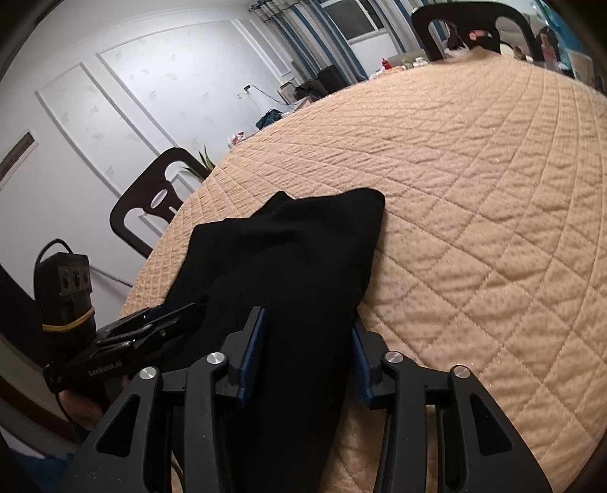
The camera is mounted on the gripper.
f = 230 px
the point at [287, 166] camera range: 32.7 cm
the point at [151, 339] vs the point at [367, 440] nearer camera: the point at [367, 440]
d_depth(the point at [291, 61], the point at [318, 115]): 276.3 cm
depth to the point at [300, 267]: 14.5 cm
depth reading for the point at [271, 321]: 12.6 cm
